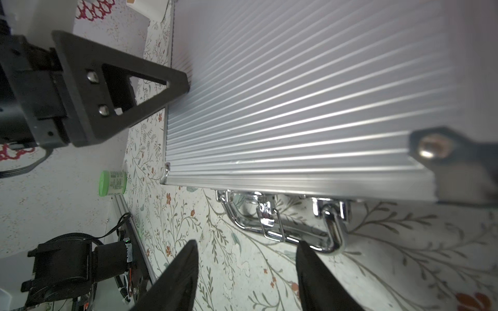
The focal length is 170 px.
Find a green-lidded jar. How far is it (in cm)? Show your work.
Location: (113, 179)
Edge pixels: (112, 171), (112, 194)
Span in pixels = 194 − 171 = 23 px
Actual span ≈ 6.2 cm
Depth = focal length × actual span / span in pixels = 170 × 6.2 / 23 = 45.8 cm
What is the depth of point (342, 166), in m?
0.064
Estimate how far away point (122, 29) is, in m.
0.523
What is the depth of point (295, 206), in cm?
14.2
